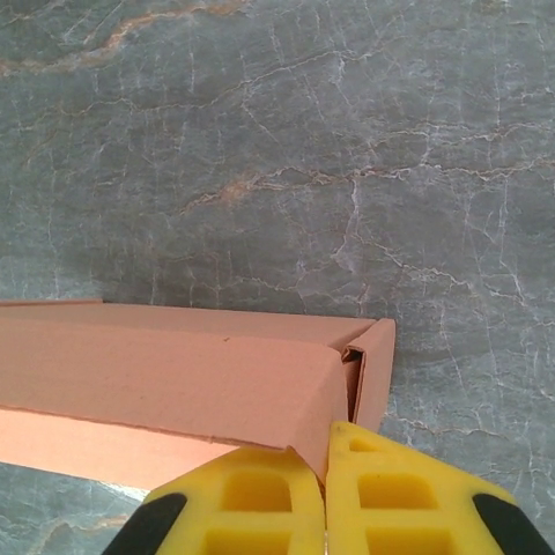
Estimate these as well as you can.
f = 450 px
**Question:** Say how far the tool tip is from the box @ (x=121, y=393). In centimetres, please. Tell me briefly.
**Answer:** From the end effector fingertips to the box @ (x=121, y=393) it is 4.9 centimeters.

